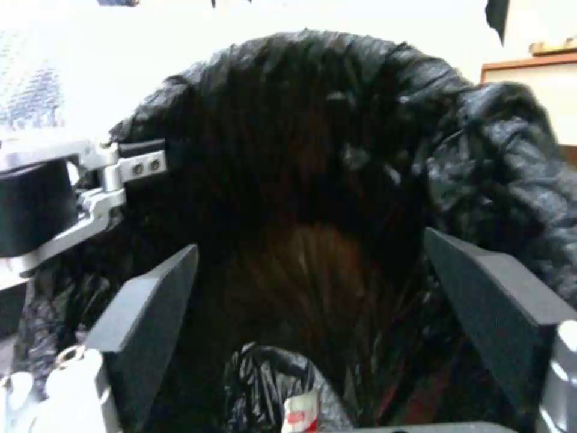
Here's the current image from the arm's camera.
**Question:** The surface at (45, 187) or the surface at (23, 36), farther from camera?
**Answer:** the surface at (23, 36)

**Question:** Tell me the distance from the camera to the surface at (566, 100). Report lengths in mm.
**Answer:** approx. 717mm

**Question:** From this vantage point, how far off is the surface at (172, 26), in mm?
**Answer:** approx. 487mm

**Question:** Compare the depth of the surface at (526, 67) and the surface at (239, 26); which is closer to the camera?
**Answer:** the surface at (239, 26)

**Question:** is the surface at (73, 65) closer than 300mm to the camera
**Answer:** no

